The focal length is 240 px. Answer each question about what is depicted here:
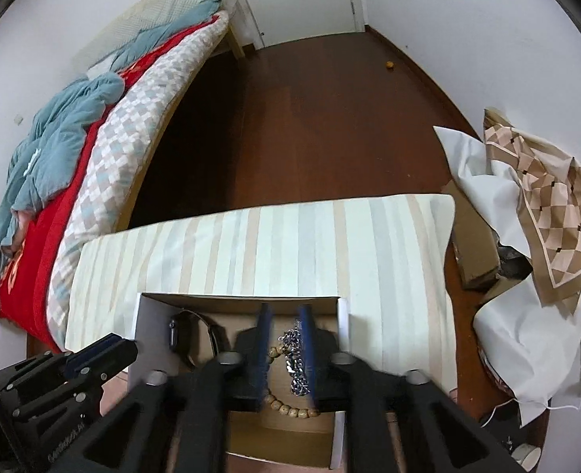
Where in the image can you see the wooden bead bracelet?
(287, 407)

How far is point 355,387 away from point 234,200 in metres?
0.880

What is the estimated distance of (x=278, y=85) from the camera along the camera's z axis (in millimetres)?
1218

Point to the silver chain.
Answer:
(297, 366)

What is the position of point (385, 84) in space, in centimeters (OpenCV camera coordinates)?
(50.2, -80.6, 103.8)

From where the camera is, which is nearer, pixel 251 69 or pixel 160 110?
pixel 160 110

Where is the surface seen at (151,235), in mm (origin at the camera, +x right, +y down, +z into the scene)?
(-200, -4, 312)

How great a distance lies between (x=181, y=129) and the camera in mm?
1232

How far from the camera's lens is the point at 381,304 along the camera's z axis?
207 millimetres

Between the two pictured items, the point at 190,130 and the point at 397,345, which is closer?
the point at 397,345

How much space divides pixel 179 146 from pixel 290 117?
60.6cm

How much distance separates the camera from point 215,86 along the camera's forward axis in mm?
1409

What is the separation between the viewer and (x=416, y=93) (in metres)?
0.967

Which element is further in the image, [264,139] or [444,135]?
[264,139]

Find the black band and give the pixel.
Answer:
(186, 338)

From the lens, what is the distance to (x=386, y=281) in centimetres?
21.5

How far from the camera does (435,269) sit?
0.695 feet

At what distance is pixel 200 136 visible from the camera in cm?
114.8

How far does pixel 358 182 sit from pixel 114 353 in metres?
0.817

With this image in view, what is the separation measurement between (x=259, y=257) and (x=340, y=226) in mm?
90
